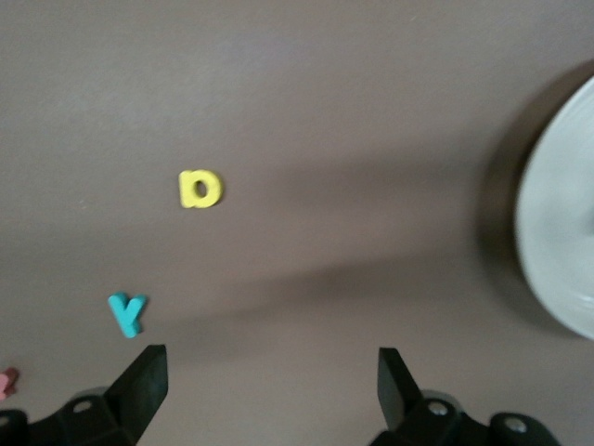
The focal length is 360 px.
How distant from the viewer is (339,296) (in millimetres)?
259

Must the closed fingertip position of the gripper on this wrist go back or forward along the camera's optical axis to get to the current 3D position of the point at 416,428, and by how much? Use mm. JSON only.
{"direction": "back", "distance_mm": 68}

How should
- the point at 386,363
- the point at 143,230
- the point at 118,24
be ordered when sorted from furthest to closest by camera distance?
the point at 143,230
the point at 118,24
the point at 386,363

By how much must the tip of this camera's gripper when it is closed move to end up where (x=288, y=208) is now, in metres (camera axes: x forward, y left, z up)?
(0.079, -0.003, 0.070)

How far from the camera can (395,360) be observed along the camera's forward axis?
13.3 centimetres

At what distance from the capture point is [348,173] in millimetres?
236

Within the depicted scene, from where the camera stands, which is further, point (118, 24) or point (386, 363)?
point (118, 24)

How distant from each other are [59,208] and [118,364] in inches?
4.96

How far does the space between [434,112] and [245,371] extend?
229 millimetres

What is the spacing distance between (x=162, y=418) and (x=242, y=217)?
0.183 m

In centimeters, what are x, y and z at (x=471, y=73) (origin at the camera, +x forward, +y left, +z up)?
(21.9, -10.6, 9.3)

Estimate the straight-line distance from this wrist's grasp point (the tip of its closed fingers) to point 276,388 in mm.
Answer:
136

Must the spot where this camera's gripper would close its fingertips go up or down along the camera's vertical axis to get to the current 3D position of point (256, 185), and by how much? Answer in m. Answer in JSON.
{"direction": "up", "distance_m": 0.086}

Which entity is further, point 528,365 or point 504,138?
point 528,365

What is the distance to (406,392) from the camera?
0.376 feet

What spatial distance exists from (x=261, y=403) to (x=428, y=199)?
202 millimetres

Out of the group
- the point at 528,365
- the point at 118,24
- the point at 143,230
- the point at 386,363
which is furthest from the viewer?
the point at 528,365

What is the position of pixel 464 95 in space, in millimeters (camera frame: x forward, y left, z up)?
(222, -103, 81)

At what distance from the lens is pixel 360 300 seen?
0.852ft

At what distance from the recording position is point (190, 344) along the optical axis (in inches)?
10.66

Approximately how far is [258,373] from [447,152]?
210mm

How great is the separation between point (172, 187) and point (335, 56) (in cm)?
13.4

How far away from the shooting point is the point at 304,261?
252 millimetres

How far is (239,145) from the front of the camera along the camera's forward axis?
0.232 m

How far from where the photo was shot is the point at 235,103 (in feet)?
0.741

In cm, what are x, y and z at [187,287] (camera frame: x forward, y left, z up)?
(25.9, 8.1, -4.6)

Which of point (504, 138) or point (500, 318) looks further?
point (500, 318)
